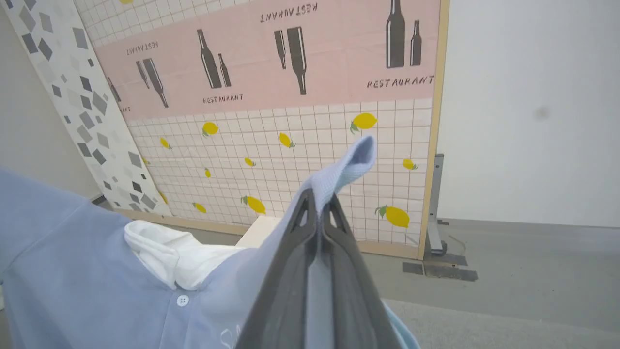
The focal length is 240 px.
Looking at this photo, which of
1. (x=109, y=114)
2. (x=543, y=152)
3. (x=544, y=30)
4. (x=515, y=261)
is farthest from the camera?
(x=109, y=114)

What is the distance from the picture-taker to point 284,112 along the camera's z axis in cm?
81.0

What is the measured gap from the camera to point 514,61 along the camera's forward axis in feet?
2.251

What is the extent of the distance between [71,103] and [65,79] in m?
0.123

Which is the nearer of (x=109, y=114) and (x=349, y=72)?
(x=349, y=72)

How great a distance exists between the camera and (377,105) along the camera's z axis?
707 millimetres

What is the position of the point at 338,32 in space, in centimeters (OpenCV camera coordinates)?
(7.6, -38.6, 65.1)

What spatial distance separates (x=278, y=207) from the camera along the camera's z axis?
103.2 cm

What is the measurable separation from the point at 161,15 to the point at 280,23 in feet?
1.429

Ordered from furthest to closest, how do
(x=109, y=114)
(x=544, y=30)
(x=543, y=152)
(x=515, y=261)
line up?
(x=109, y=114)
(x=515, y=261)
(x=543, y=152)
(x=544, y=30)

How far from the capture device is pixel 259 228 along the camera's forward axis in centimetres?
102.2

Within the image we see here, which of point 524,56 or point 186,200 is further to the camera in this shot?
point 186,200

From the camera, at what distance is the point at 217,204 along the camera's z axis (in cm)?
115.1

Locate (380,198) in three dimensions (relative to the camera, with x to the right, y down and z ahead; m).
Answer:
(0.247, 0.088, 0.843)

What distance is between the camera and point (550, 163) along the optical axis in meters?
0.775

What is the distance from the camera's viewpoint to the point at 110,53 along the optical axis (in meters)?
0.919

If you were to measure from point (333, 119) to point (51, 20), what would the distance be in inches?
50.67

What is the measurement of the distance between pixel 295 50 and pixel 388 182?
512 mm

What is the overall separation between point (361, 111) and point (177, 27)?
673mm

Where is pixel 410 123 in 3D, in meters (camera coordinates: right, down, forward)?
(0.293, -0.146, 0.698)

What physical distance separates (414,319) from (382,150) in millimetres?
475

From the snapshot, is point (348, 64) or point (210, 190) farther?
point (210, 190)

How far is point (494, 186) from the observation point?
870mm
